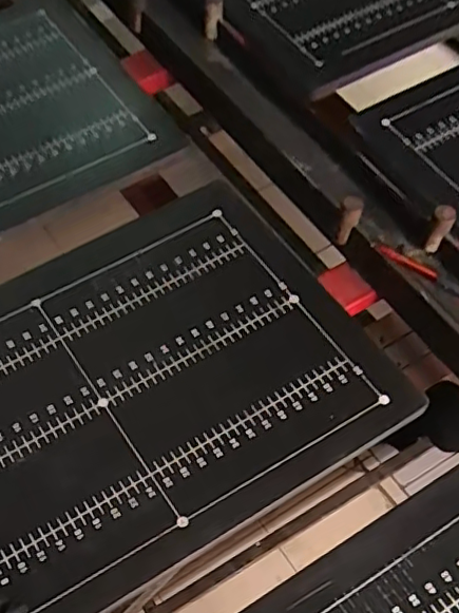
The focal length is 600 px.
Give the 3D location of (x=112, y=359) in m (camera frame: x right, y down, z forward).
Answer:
(-0.130, 0.063, 0.661)

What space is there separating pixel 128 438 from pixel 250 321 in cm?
19.9

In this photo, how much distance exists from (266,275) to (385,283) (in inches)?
5.89

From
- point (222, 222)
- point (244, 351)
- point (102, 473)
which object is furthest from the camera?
point (222, 222)

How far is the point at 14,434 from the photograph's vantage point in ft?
2.008

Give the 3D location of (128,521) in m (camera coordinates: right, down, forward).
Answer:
(-0.099, 0.211, 0.550)

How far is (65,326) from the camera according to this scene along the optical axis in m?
0.698

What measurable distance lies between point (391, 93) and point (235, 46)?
24.1cm

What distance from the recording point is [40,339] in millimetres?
687

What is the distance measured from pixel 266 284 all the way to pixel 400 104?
38.2cm

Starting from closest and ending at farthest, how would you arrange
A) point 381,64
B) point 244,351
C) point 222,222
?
point 244,351, point 222,222, point 381,64

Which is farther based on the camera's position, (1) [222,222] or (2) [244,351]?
(1) [222,222]

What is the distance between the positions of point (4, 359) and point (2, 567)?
242 mm

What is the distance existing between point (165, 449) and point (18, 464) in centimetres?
15.2

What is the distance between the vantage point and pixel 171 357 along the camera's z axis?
674 millimetres

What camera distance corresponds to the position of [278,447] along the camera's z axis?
0.608 meters

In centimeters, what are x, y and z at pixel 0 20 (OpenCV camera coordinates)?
(-37.3, -43.2, 110.8)

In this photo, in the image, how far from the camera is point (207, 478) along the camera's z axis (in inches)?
22.90

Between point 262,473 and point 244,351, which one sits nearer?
point 262,473

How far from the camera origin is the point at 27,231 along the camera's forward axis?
0.806 m

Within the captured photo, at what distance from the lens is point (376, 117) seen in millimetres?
944

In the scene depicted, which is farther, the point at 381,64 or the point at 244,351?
the point at 381,64

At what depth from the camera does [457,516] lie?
57.0cm
